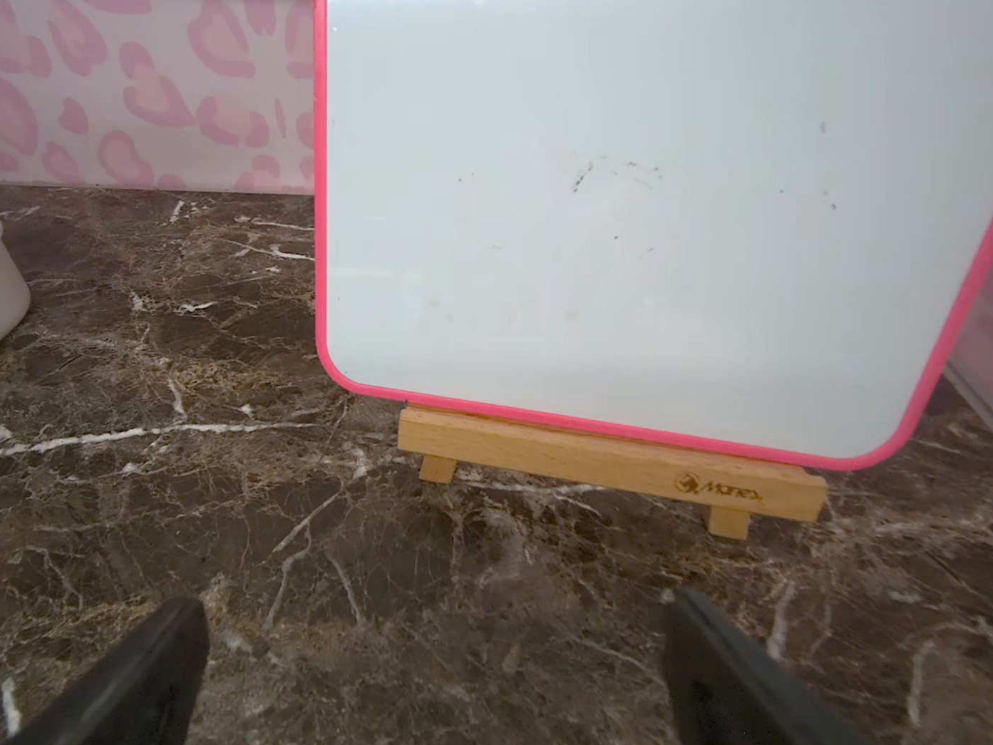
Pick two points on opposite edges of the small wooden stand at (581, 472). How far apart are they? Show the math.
Real size ≈ 19.1 cm
Opposite edges: (398, 444), (820, 510)
Size in the image = sqrt((820 - 398)^2 + (510 - 444)^2) = 427 px
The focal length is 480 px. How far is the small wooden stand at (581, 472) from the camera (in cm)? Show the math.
Depth = focal length * real size / size in the image = 480 * 19.1 / 427 = 21.5 cm
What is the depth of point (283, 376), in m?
0.335
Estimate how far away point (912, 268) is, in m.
0.194
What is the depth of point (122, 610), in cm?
23.3
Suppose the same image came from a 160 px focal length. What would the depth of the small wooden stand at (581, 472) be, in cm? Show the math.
Depth = focal length * real size / size in the image = 160 * 19.1 / 427 = 7.2 cm
